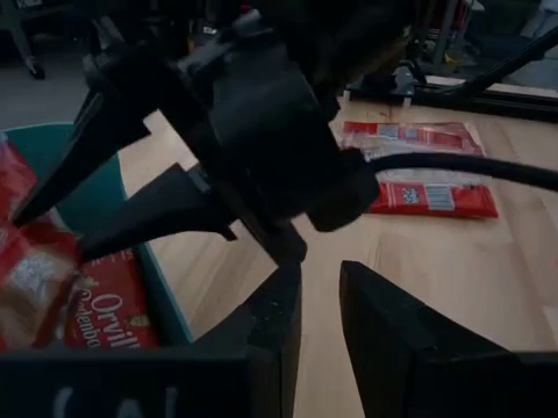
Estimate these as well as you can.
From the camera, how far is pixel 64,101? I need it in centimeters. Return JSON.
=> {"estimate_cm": 277}
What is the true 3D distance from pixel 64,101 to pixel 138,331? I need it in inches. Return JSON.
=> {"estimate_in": 121}
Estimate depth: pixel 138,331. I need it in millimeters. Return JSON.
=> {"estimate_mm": 222}
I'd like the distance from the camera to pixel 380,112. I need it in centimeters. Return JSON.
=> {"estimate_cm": 62}
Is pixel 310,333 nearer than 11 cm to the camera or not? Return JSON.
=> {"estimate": false}
